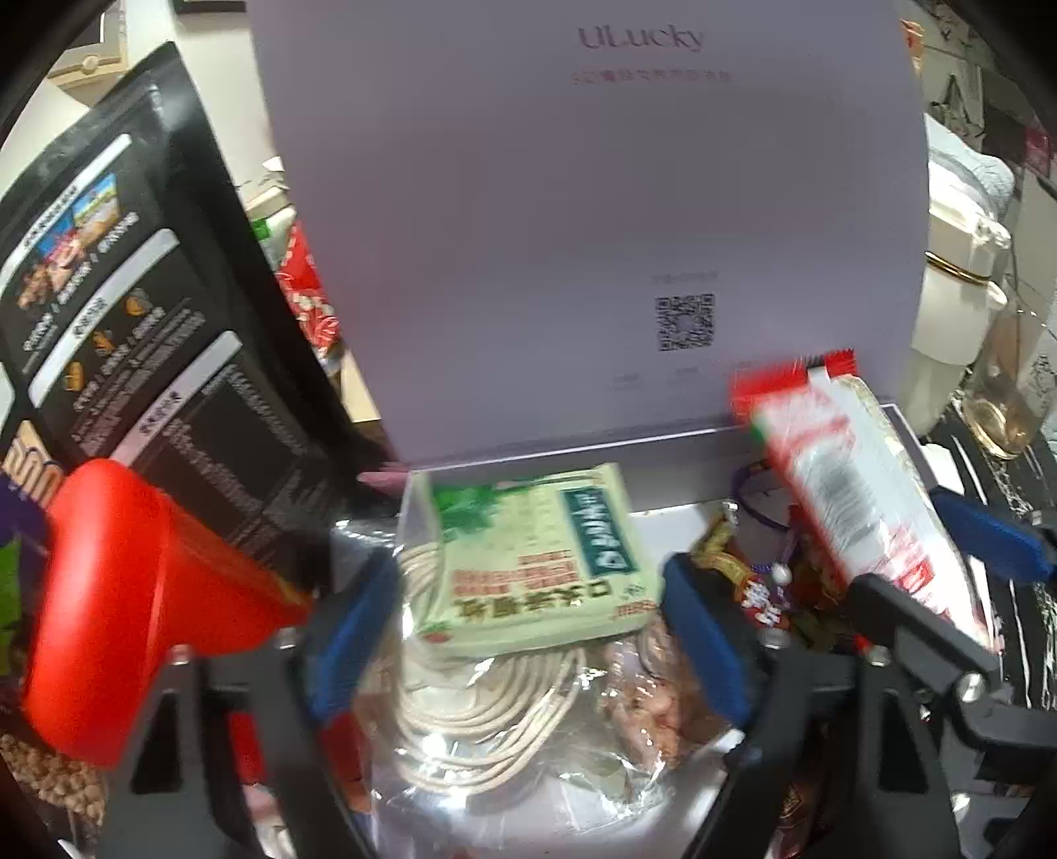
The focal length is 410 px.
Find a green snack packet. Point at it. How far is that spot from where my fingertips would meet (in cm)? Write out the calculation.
Where the fingertips would meet: pixel (525, 551), depth ≈ 13.1 cm
Green snack packet: pixel (537, 561), depth ≈ 11.6 cm
Forward = object depth - fingertip depth = 11.6 - 13.1 = -1.5 cm
Right of the fingertips ≈ 0.4 cm
Down from the fingertips ≈ -0.1 cm
Straight-line distance = √(forward² + right² + down²) = √((-1.5)² + 0.4² + (-0.1)²) = 1.6 cm
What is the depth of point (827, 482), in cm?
8.9
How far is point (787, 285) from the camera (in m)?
0.103
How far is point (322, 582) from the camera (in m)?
0.188
